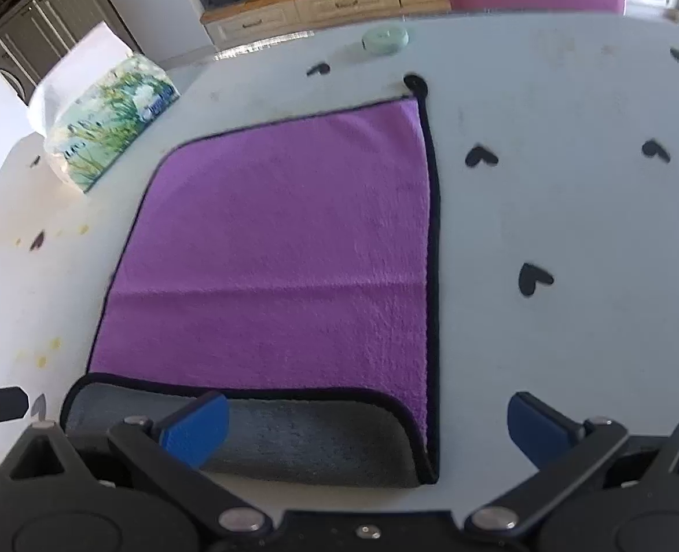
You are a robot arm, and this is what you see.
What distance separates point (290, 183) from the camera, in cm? 35.6 cm
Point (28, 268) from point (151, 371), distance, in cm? 28.6 cm
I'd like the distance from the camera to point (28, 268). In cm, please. 43.3 cm
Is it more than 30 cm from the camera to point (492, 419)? no
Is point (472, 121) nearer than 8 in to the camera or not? no
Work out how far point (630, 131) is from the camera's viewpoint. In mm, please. 295 mm
